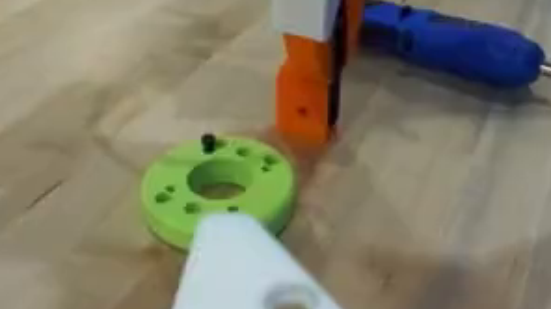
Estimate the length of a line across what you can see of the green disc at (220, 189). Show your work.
Actual span ≈ 8.7 cm
Edges: (142, 202), (294, 177)
Apparent span = √((294 - 142)² + (202 - 177)²) = 154 px
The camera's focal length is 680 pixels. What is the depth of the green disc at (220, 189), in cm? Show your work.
Distance from the camera = focal length × actual span / apparent span = 680 × 8.7 / 154 = 38.4 cm
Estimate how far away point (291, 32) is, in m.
0.383
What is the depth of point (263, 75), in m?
0.535
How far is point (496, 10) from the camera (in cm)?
67.1
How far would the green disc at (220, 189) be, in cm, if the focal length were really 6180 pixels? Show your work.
Distance from the camera = focal length × actual span / apparent span = 6180 × 8.7 / 154 = 349.1 cm
